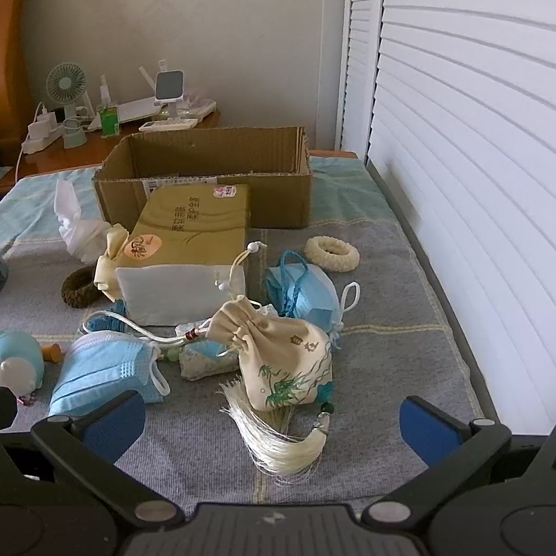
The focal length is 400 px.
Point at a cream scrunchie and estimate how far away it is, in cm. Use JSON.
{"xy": [330, 253], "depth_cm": 32.6}
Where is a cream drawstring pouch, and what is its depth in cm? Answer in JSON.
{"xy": [285, 356], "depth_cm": 24.4}
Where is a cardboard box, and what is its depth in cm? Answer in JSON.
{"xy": [265, 159], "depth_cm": 47.7}
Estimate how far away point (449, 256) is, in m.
0.34
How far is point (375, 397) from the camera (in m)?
0.25
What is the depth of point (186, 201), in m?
0.33
